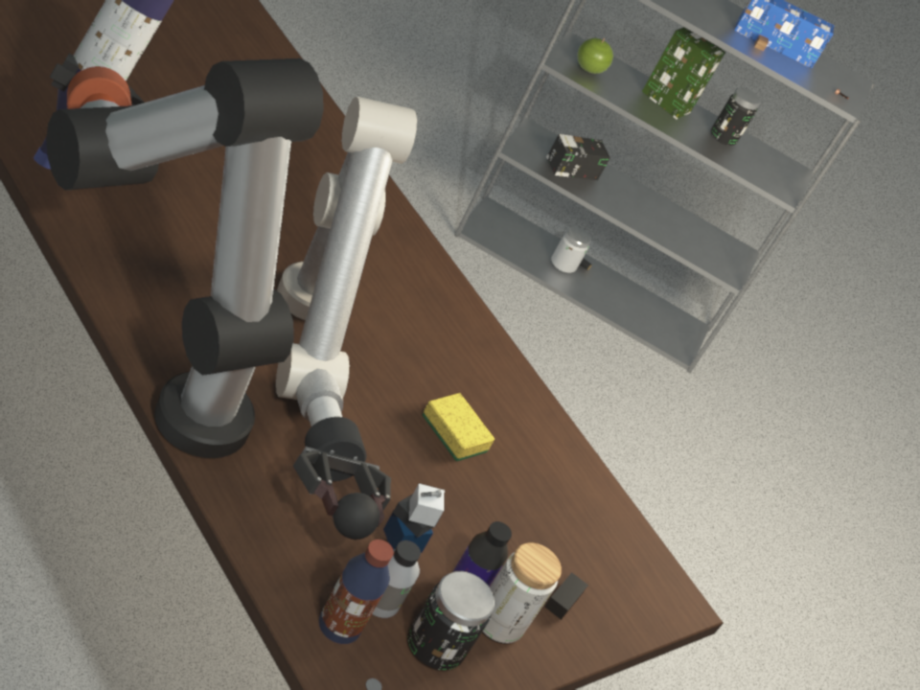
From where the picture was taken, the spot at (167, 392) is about 2.0 m away.
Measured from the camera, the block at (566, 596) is 2.0 m away.
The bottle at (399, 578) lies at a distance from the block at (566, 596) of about 0.3 m.
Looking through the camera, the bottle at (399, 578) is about 1.9 m away.
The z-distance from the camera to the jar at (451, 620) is 1.8 m.
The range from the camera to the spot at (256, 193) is 1.8 m.
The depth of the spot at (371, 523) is 1.9 m.
